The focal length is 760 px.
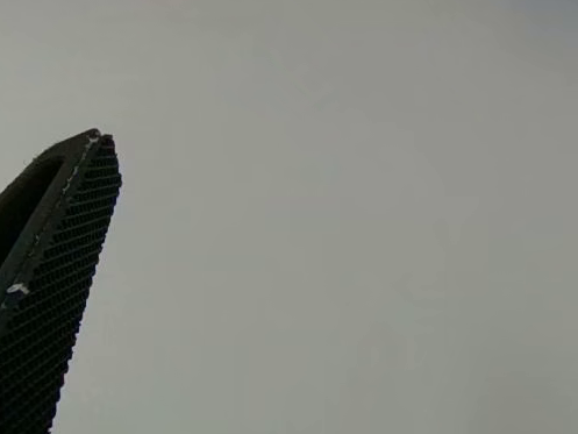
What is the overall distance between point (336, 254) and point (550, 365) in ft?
0.304

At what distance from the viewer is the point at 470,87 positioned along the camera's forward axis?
1.302 ft

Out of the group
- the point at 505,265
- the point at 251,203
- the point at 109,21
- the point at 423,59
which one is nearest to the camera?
the point at 505,265

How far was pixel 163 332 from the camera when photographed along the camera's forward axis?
279 millimetres

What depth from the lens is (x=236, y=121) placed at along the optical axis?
1.238ft

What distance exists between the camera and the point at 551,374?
0.260 meters

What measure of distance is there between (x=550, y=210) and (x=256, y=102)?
15.7cm

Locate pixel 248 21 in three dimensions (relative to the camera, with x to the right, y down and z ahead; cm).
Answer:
(-2.4, -11.8, 45.5)

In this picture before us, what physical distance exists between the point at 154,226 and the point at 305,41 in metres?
0.168

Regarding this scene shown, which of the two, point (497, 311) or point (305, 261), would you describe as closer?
point (497, 311)

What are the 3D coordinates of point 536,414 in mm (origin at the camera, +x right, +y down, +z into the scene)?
(82, 65, 248)

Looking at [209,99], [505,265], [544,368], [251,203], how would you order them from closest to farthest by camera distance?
[544,368]
[505,265]
[251,203]
[209,99]

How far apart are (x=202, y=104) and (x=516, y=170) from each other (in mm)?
160

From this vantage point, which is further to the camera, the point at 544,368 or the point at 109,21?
the point at 109,21

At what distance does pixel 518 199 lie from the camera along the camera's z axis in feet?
1.080

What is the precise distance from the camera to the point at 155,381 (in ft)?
0.863

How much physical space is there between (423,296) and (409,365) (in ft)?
0.110

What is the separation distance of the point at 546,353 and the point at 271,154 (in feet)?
0.510

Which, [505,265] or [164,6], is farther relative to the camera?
[164,6]

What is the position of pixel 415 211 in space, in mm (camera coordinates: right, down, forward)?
(55, -3, 325)

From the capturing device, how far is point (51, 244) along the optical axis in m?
0.102

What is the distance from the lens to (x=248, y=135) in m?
0.369

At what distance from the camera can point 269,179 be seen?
342 mm
